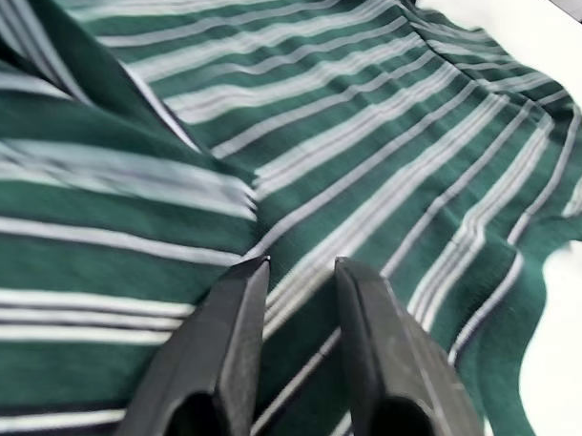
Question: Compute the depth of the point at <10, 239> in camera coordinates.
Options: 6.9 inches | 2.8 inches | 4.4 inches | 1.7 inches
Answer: 2.8 inches

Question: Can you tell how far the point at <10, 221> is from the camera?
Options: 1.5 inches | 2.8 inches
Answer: 2.8 inches

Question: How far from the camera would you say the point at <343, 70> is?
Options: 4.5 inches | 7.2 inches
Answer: 7.2 inches

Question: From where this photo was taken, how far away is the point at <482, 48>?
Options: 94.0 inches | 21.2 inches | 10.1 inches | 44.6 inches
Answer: 10.1 inches

